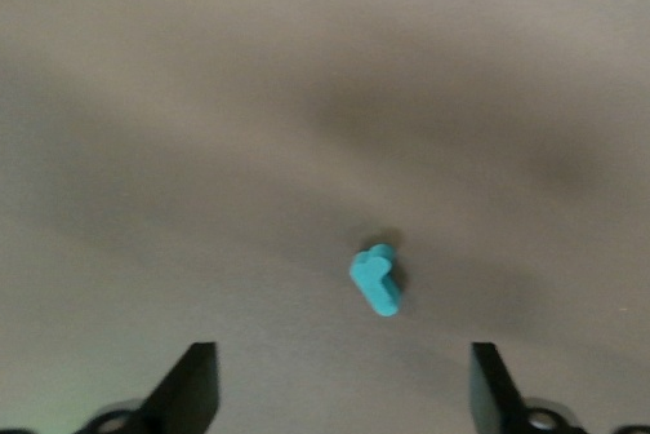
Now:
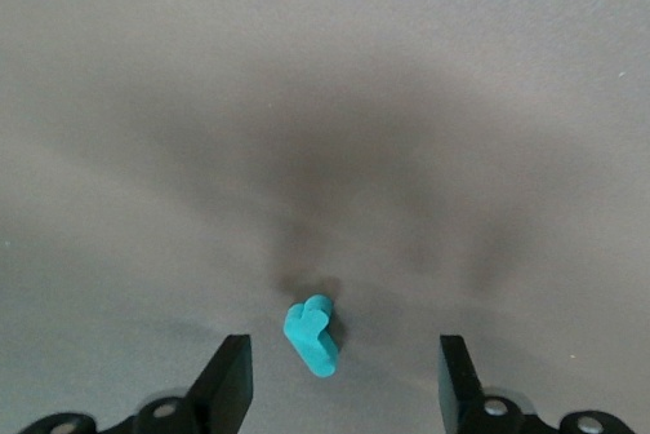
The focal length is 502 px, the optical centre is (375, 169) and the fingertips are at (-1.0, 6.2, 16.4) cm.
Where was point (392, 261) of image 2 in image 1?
[451, 215]
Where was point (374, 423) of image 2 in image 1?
[434, 360]
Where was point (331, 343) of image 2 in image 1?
[393, 286]
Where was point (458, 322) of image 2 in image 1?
[516, 275]
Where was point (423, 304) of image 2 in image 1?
[484, 258]
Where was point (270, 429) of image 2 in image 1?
[342, 359]
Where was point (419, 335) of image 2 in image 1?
[477, 284]
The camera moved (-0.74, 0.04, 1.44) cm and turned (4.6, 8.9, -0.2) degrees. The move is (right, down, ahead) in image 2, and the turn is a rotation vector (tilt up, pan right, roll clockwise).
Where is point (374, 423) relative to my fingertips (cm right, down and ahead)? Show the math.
Same point in image 1: (434, 360)
Lens distortion: small
With the camera's turn undone = (434, 360) rotated by (-4.6, -8.9, 0.2) degrees = (356, 406)
Disparity in x = 356 - 374 = -18 px
Pixels from centre = 356 - 375 = -19 px
Depth = (focal length * move right - pixels from centre * move ahead) / disparity = (502 * (-0.74) - (-19) * 1.44) / (-18) = (-371.48 - (-27.36)) / (-18) = -344.12 / (-18) = 19.1 cm
Right of the camera = (x - centre x) * depth / focal length = (374 - 375) * 19.1 / 502 = 0.0 cm
Down from the camera = (y - centre y) * depth / focal length = (423 - 169) * 19.1 / 502 = 9.7 cm
Offset = (right, down, depth) - fingertips = (0.0, 9.7, 19.1) - (-1.0, 6.2, 16.4) = (1.0, 3.5, 2.7) cm
Between the fingers? no
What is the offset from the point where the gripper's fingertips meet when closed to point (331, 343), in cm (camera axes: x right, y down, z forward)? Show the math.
Same point in image 1: (393, 286)
Lens distortion: small
With the camera's turn undone = (393, 286) rotated by (-4.6, -8.9, 0.2) degrees = (314, 330)
Disparity in x = 314 - 331 = -17 px
Pixels from centre = 314 - 375 = -61 px
Depth = (focal length * move right - pixels from centre * move ahead) / disparity = (502 * (-0.74) - (-61) * 1.44) / (-17) = (-371.48 - (-87.84)) / (-17) = -283.64 / (-17) = 16.7 cm
Right of the camera = (x - centre x) * depth / focal length = (331 - 375) * 16.7 / 502 = -1.5 cm
Down from the camera = (y - centre y) * depth / focal length = (343 - 169) * 16.7 / 502 = 5.8 cm
Offset = (right, down, depth) - fingertips = (-1.5, 5.8, 16.7) - (-1.0, 6.2, 16.4) = (-0.5, -0.4, 0.3) cm
Between the fingers? yes
